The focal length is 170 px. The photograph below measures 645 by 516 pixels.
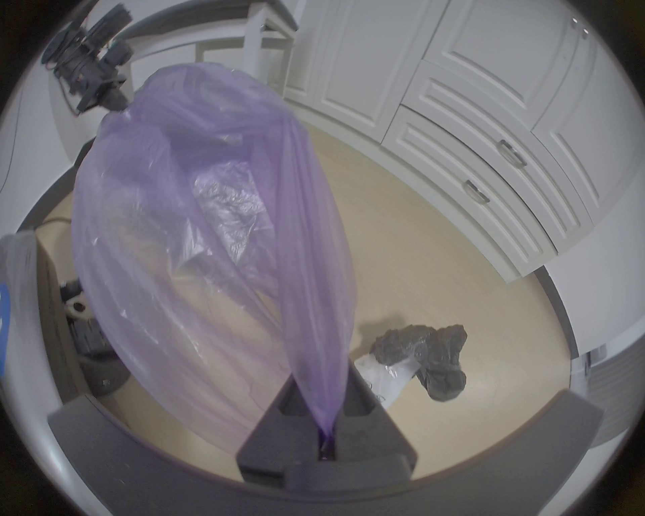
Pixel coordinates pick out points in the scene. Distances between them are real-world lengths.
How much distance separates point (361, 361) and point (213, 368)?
0.736ft

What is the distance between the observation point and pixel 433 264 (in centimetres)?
44.4

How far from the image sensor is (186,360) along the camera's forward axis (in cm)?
19.1

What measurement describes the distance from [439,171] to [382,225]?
0.343 m

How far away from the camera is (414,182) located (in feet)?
2.037

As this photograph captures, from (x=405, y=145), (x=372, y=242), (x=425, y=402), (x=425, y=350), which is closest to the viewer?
(x=425, y=350)

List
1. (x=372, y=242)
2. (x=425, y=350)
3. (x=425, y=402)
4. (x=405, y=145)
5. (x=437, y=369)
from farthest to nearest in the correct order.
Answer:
(x=405, y=145) → (x=372, y=242) → (x=425, y=402) → (x=425, y=350) → (x=437, y=369)

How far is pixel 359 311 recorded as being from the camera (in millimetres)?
324

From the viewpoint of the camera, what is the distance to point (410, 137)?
51.8 centimetres

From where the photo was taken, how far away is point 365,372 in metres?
0.233

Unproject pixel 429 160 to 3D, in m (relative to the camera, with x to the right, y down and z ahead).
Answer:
(0.386, -0.357, 0.520)

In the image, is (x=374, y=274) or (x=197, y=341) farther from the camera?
(x=374, y=274)

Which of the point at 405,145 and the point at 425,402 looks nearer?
the point at 425,402

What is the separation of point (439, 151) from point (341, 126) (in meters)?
0.434

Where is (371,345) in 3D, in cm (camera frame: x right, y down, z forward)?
(8.9, 16.0, 29.5)

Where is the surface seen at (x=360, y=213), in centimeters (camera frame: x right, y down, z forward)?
(10.7, -12.6, 47.4)

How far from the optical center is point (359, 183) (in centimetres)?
55.7

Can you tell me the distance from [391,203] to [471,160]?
32.1 cm

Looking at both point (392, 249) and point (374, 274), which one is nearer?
point (374, 274)

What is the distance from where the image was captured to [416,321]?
1.118ft

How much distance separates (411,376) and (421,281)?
25.4 centimetres

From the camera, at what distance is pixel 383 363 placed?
0.218 m

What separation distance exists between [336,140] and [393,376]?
881 mm
